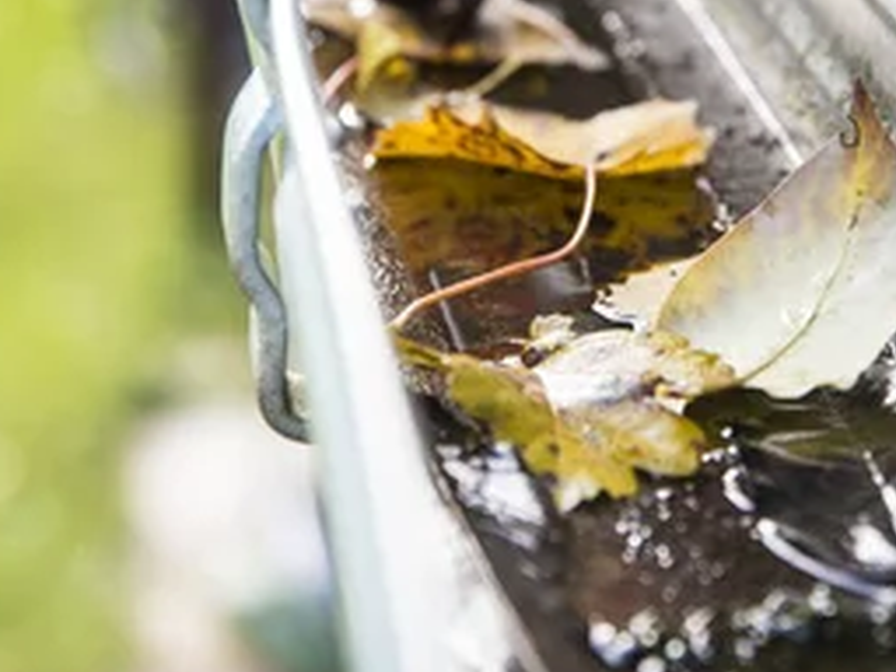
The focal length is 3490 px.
i need the depth for the gutter bracket @ (264, 124)
Tell me briefly.
=> In camera coordinates, the gutter bracket @ (264, 124) has a depth of 56.1 centimetres.
